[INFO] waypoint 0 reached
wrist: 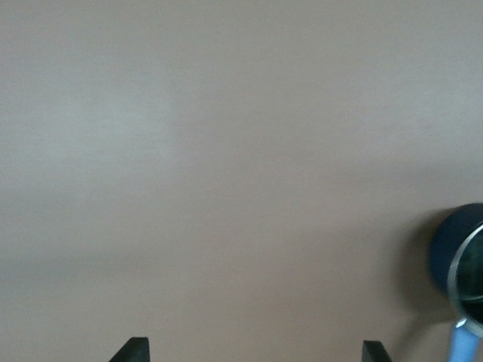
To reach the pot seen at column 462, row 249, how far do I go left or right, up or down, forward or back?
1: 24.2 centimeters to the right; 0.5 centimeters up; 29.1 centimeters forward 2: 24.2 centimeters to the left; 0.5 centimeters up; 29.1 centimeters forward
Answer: 1
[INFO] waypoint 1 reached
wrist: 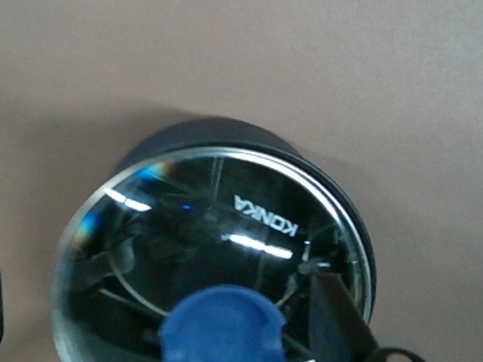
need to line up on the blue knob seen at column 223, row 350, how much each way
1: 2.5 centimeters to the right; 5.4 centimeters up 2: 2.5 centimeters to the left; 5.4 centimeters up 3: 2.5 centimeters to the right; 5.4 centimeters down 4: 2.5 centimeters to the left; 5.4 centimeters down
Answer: 3
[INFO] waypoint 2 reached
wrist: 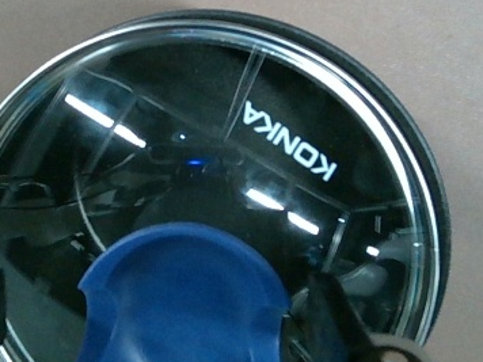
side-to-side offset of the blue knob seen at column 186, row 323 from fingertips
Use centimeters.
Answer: 0.9 centimeters to the right
